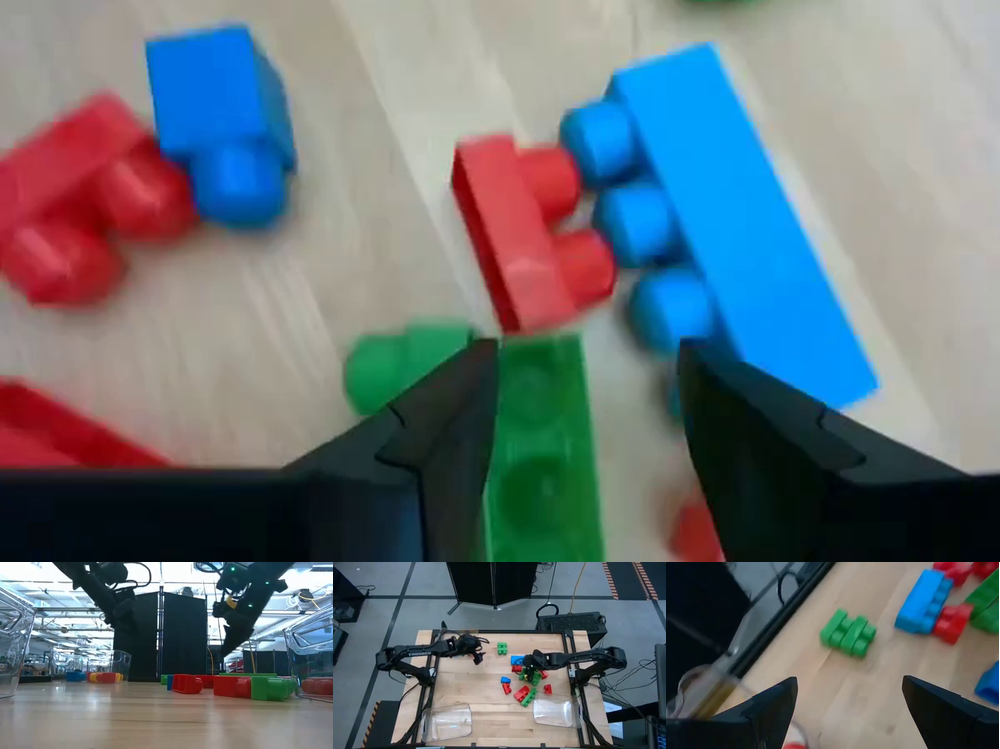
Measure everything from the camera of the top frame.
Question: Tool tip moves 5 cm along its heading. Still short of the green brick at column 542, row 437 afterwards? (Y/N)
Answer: N

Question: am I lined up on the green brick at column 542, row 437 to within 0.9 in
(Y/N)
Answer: N

